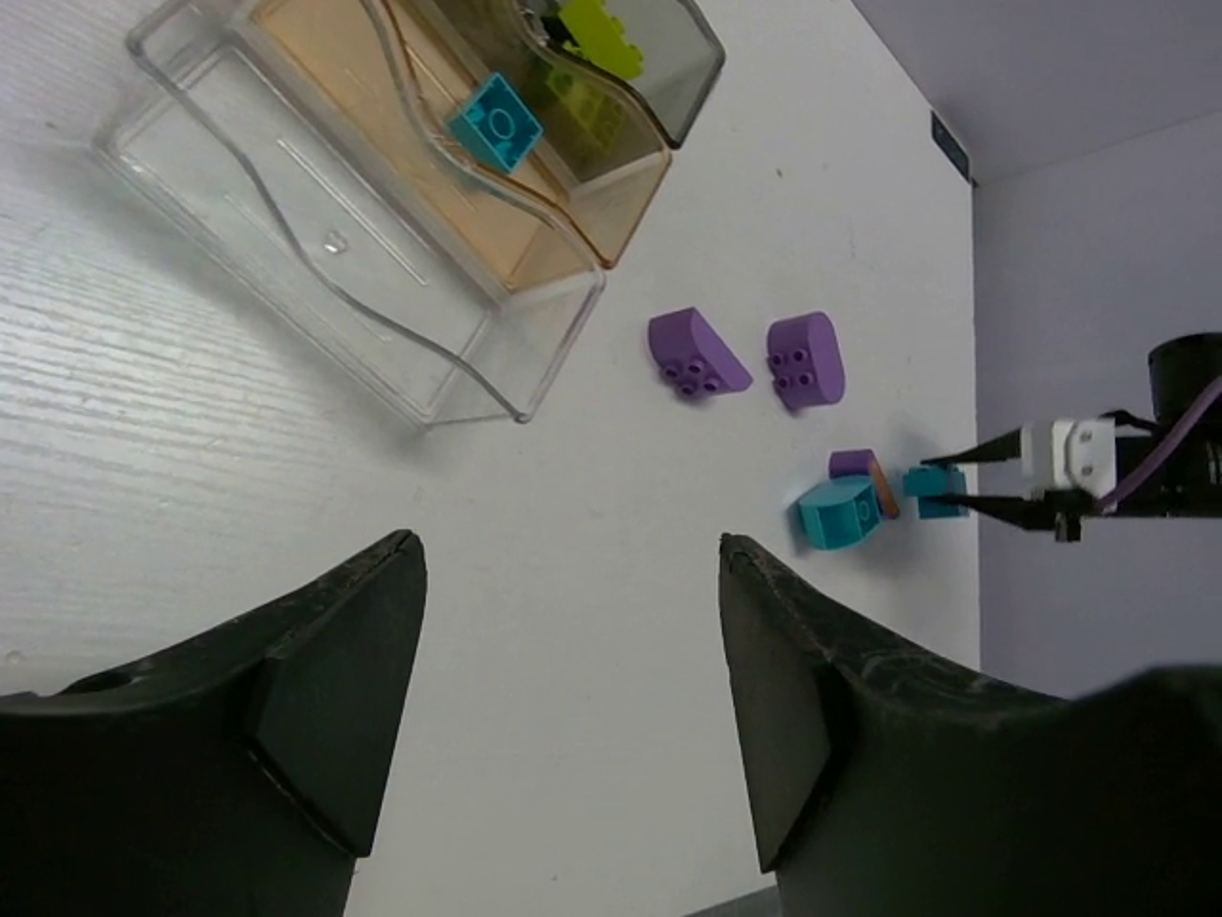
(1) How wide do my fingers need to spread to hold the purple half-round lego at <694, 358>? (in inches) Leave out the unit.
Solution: 1.5
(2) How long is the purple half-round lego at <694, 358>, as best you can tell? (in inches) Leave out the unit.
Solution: 2.2
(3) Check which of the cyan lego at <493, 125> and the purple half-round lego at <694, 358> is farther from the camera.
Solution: purple half-round lego
